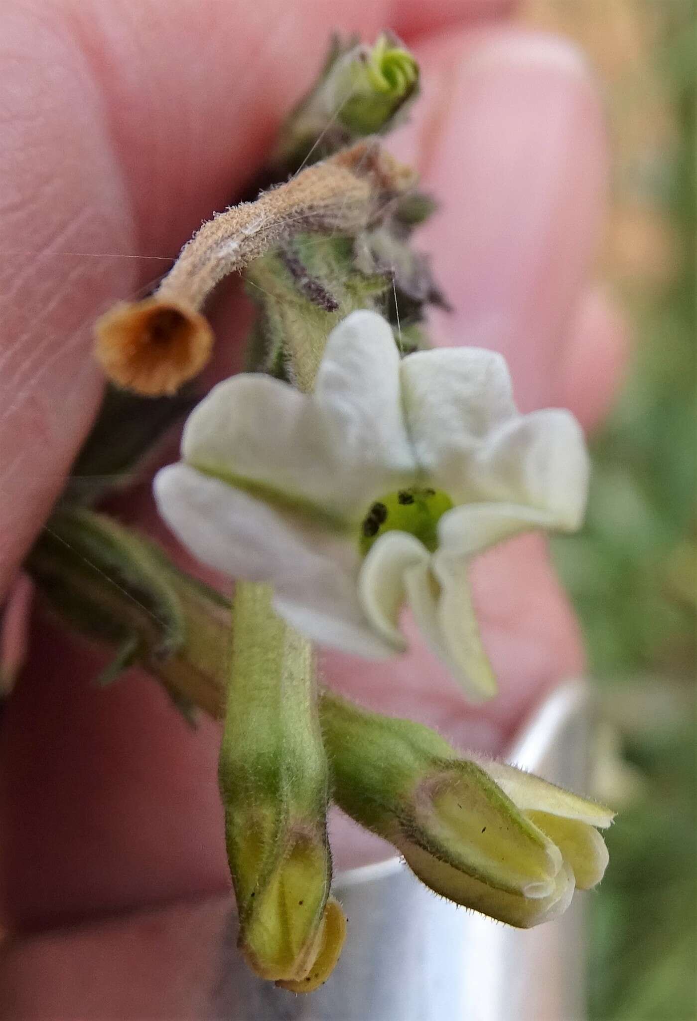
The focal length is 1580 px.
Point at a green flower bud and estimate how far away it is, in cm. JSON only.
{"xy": [277, 797], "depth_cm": 9.0}
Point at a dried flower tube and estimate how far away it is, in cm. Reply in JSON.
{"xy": [227, 249], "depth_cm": 8.6}
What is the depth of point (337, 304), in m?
0.10
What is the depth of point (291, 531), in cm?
8.6
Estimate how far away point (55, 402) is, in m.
0.11
